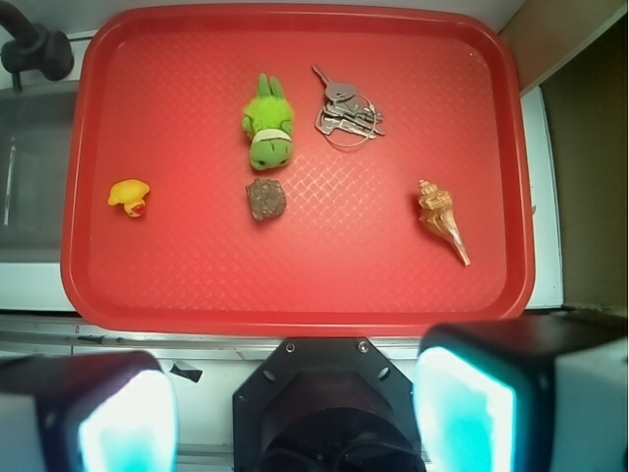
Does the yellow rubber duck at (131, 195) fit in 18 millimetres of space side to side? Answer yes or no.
no

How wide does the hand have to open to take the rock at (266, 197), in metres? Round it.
0.03 metres

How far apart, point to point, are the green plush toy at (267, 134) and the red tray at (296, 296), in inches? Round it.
5 inches

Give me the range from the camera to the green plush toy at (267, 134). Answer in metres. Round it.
0.26 metres

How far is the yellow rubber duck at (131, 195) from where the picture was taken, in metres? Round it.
0.27 metres

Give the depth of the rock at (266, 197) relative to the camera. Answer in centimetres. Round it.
26 centimetres

